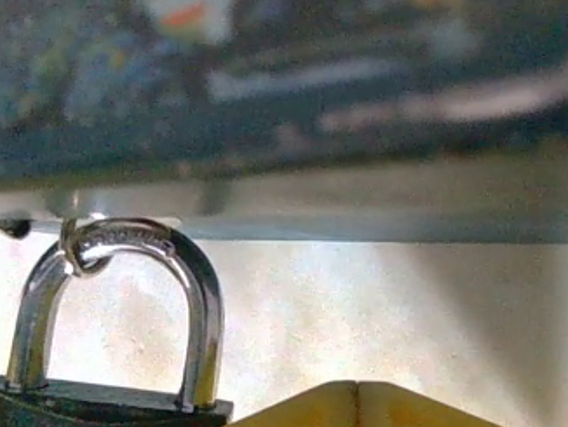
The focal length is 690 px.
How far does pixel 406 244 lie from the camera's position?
0.359 ft

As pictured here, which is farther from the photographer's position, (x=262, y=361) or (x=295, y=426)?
(x=262, y=361)

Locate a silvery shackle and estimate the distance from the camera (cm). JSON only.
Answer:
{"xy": [119, 290], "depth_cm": 16.3}

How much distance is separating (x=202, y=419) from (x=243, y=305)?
0.146 feet

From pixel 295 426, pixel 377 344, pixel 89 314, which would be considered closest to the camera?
pixel 295 426

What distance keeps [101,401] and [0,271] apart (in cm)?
12.8

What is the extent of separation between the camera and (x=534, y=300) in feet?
0.307

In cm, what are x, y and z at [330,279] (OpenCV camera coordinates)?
(0.8, 1.1, 12.0)

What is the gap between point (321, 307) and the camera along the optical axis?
0.121m

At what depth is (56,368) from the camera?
0.582ft

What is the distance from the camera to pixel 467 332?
0.100 m

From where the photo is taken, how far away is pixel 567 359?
89 millimetres

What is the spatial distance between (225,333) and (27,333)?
4.6 centimetres

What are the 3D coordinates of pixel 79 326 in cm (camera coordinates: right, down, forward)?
(-4.9, 2.7, 17.3)

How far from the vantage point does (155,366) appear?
0.493 ft

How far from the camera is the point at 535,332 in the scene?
0.093 meters

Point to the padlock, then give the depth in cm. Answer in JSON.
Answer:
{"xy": [94, 420], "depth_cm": 8.7}

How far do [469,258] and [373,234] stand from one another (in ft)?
0.055
